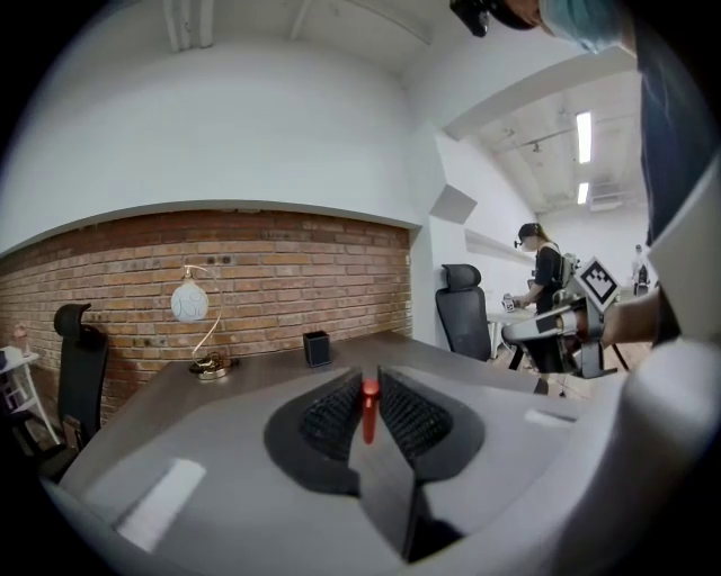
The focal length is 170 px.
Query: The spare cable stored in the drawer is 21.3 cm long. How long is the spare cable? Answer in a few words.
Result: 21.3 cm
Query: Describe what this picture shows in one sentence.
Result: A black gripper holds a small red object above a dark table with a lamp and a small black container on it, in a room with a brick wall, office chairs and people in the background.
Query: How far back from the lens is the black office chair located at x=462, y=315?
Result: About 87.2 cm.
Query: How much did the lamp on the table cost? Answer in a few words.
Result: Can't tell from the photo.
Query: How far is point x=515, y=294 from the black office chair located at x=462, y=315?
Result: About 265.3 cm.
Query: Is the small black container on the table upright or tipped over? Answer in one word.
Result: Upright
